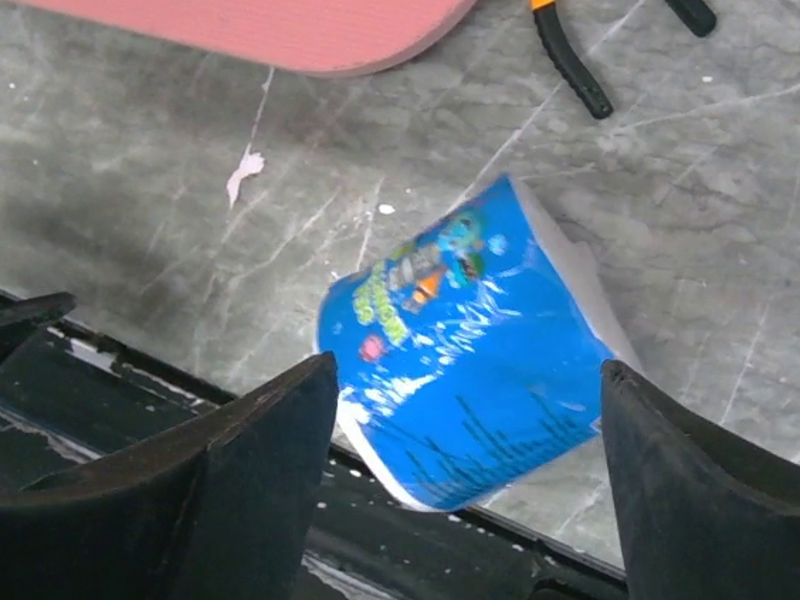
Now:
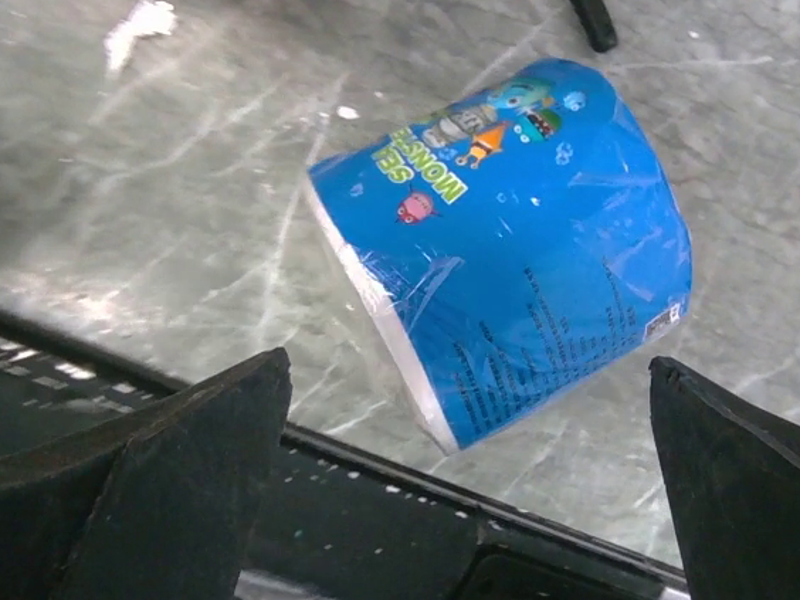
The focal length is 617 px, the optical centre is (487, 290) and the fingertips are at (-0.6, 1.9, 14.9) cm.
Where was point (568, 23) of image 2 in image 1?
[567, 98]
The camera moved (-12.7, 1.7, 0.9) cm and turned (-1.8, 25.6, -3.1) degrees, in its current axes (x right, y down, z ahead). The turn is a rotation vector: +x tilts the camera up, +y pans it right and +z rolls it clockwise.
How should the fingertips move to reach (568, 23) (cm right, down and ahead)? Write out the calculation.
Same point in image 1: (567, 98)
Lens distortion: small
Corrected for the turn = (567, 98) rotated by (1.8, -25.6, 3.1) degrees = (295, 65)
Parallax in x = 295 - 568 = -273 px
Pixels from centre = 295 - 487 = -192 px
Depth = (focal length · move right - pixels from centre · move ahead) / parallax = (617 · (-12.7) - (-192) · 0.9) / (-273) = (-7835.9 - (-172.8)) / (-273) = -7663.1 / (-273) = 28.1 cm
Right of the camera = (x - centre x) · depth / focal length = (568 - 487) · 28.1 / 617 = 3.7 cm
Down from the camera = (y - centre y) · depth / focal length = (23 - 290) · 28.1 / 617 = -12.2 cm
Offset = (right, down, depth) - fingertips = (3.7, -12.2, 28.1) - (-0.6, 1.9, 14.9) = (4.3, -14.1, 13.2) cm
Between the fingers? no
